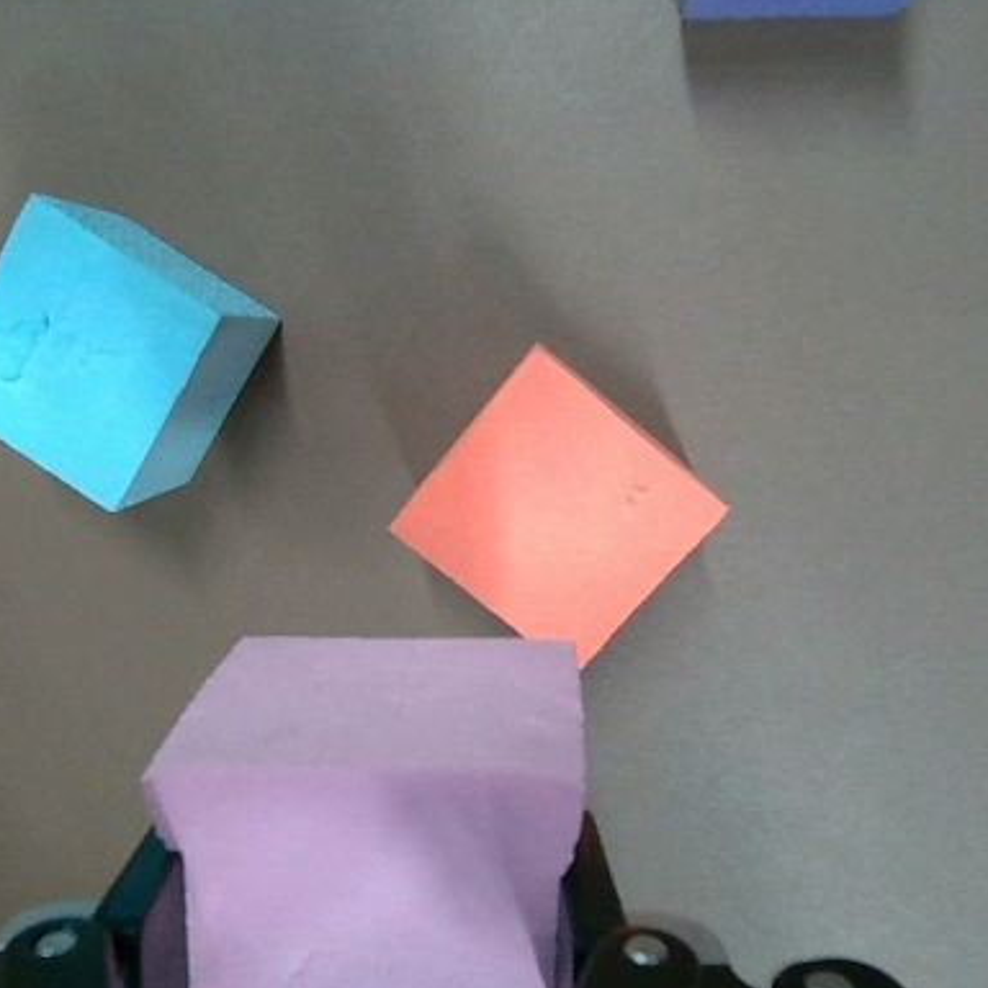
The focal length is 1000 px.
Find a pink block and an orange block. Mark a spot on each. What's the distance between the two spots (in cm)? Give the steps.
Pink block: pixel (366, 798), depth ≈ 13.5 cm
Orange block: pixel (554, 508), depth ≈ 25.0 cm
Gap across the image ≈ 5.6 cm
Depth gap = 25.0 - 13.5 = 11.5 cm
Straight-line distance = sqrt(gap across the image^2 + depth gap^2) = sqrt(5.6^2 + 11.5^2) = 12.8 cm
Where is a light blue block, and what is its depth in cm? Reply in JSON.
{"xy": [104, 358], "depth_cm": 25.9}
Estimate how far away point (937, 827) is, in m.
0.313
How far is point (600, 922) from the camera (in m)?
0.126
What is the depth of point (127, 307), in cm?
25.5
